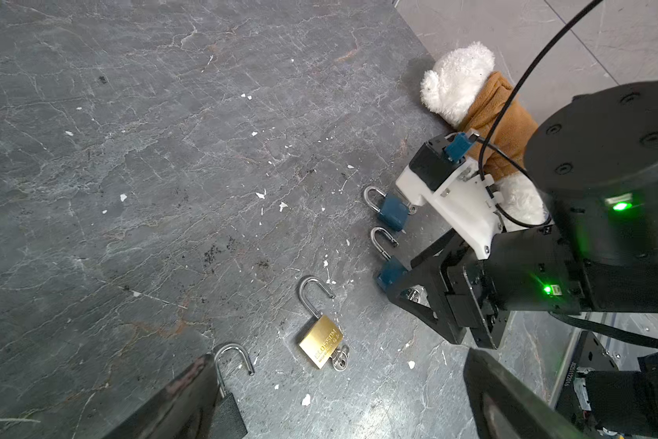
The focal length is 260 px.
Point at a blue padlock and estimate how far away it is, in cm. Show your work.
Location: (393, 212)
Endpoints: (363, 194), (406, 219)
Size in the image = sqrt((406 - 363)^2 + (219 - 194)^2) = 50 px
True size ≈ 6.2 cm
Depth = focal length * true size / size in the image = 260 * 6.2 / 50 = 32.2 cm
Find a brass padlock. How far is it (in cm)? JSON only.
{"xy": [323, 338], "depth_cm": 23.2}
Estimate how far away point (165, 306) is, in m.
0.201
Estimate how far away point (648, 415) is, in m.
0.288
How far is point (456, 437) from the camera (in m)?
0.258
